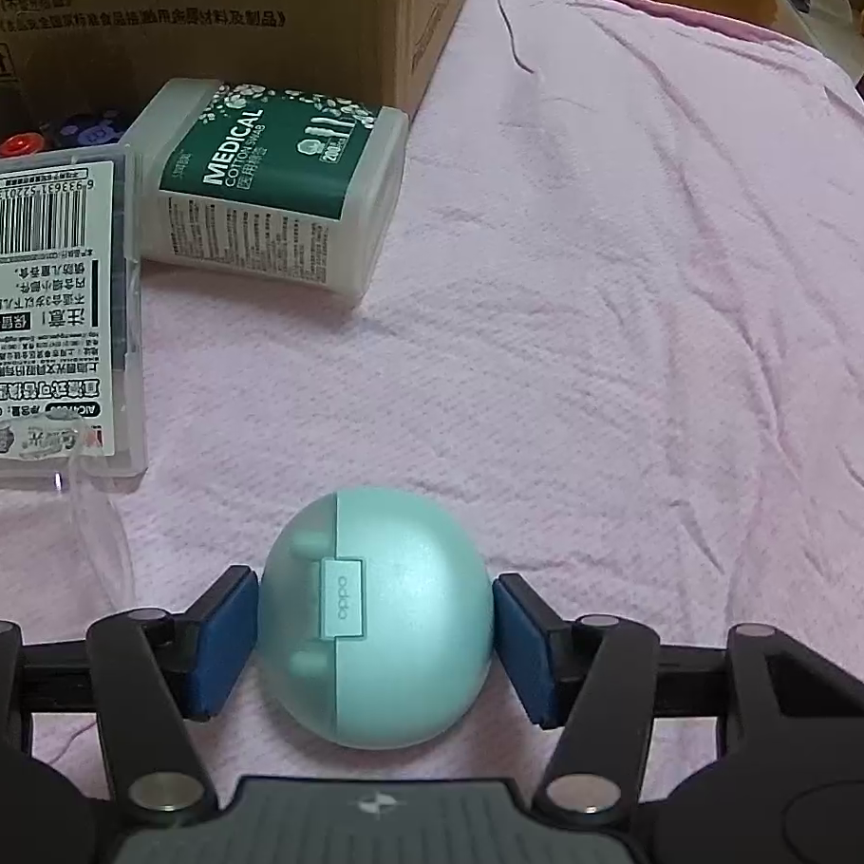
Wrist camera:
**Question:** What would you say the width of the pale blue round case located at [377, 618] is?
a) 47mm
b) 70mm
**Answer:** a)

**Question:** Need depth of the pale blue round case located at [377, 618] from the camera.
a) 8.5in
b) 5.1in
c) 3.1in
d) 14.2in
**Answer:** b)

